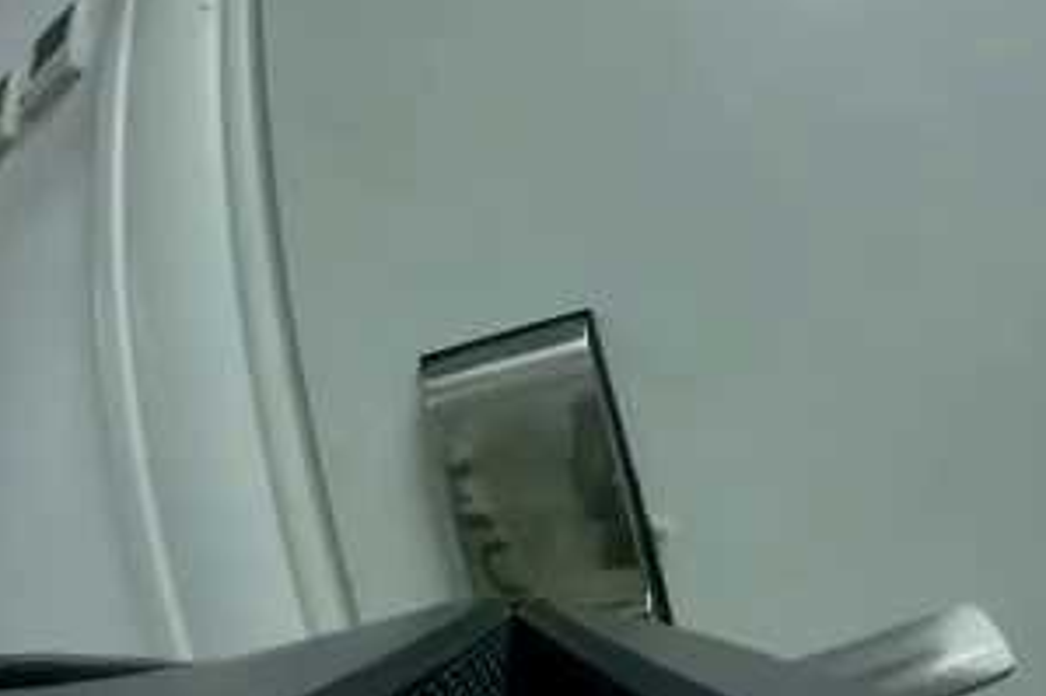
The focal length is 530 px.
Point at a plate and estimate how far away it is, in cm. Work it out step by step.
Position in the image: (533, 452)
Endpoints: (450, 509), (629, 461)
Span in the image = √((629 − 450)² + (509 − 461)²) = 185 px
True span ≈ 6.8 cm
Distance from the camera = focal length × true span ÷ span in the image = 530 × 6.8 ÷ 185 = 19.5 cm
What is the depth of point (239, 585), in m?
0.214
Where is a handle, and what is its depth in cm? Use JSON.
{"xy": [921, 645], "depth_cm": 10.6}
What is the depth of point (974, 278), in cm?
15.5
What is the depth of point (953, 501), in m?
0.154
